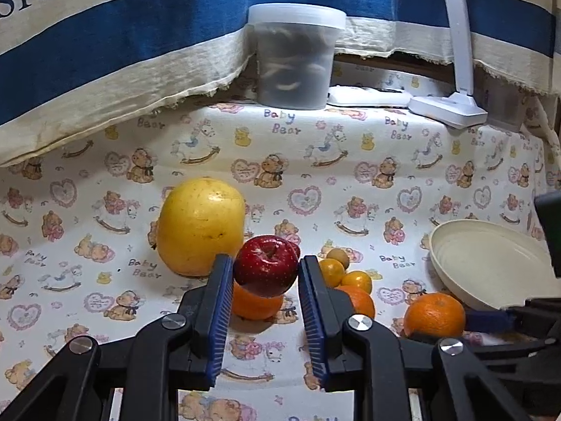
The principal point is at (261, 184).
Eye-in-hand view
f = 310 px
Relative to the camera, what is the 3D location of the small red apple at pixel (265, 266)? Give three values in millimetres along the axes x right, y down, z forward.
(1, 31, 112)
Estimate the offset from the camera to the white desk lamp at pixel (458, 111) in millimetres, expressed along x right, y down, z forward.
(235, -86, 309)
